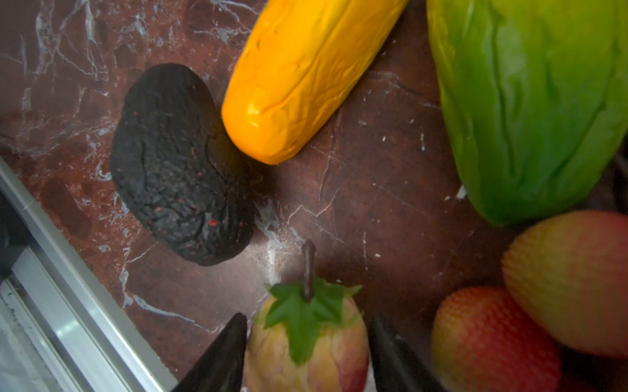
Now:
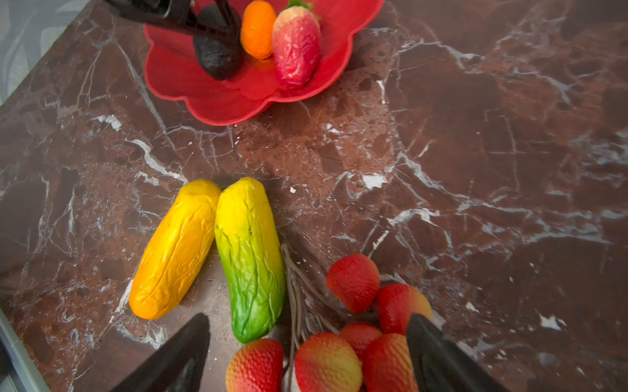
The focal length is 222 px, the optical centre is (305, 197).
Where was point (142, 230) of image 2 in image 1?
[221, 35]
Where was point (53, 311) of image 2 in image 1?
[81, 163]
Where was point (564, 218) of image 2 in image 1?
out of view
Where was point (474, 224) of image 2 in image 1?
out of view
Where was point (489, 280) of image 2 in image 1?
out of view
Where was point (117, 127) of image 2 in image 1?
out of view
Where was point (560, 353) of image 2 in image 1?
out of view
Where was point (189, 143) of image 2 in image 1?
out of view
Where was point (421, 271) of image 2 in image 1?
out of view
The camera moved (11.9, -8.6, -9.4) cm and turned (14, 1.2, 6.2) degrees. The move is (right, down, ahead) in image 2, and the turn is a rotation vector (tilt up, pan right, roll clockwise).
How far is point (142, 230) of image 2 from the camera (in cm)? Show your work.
Same point in image 1: (221, 35)
Lens distortion: small, but non-square pixels can throw off triangulation
Estimated depth ≈ 24.6 cm
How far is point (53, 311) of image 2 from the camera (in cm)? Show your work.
Same point in image 1: (81, 163)
Lens distortion: small, but non-square pixels can throw off triangulation
Estimated depth ≈ 24.3 cm
